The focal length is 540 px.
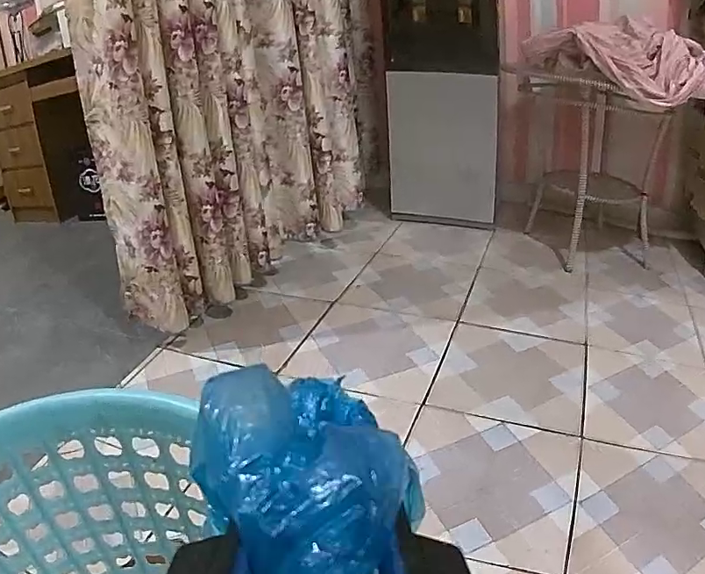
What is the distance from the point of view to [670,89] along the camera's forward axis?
1038mm

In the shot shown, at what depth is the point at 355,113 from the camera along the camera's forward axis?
1583mm

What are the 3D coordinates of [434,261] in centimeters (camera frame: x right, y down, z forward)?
(23.0, -7.2, 151.2)

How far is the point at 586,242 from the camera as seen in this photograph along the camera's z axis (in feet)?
5.252

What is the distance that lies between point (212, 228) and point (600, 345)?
903 millimetres

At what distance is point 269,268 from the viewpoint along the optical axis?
1.488 metres

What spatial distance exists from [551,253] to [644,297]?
1.069ft

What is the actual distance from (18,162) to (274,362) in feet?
5.790

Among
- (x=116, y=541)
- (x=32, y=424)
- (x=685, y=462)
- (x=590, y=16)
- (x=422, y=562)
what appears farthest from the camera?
(x=590, y=16)

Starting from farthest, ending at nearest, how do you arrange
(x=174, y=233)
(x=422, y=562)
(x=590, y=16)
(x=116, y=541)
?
(x=590, y=16), (x=174, y=233), (x=116, y=541), (x=422, y=562)

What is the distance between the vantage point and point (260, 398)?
107 mm

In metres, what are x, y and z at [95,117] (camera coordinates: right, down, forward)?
(-0.483, -0.340, 0.921)

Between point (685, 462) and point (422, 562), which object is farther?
point (685, 462)

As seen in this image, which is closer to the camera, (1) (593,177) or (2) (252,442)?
(2) (252,442)

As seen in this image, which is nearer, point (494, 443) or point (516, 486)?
point (516, 486)

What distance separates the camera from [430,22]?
1.490 metres

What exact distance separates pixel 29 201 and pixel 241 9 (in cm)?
159.7

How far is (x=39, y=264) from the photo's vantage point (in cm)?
172.3

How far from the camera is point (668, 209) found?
1.657m

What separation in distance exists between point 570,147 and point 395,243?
2.372 feet

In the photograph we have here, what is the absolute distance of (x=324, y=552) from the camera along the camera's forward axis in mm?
86

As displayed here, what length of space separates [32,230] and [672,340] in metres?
2.398

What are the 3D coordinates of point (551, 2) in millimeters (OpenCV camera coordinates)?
(680, -980, 1567)
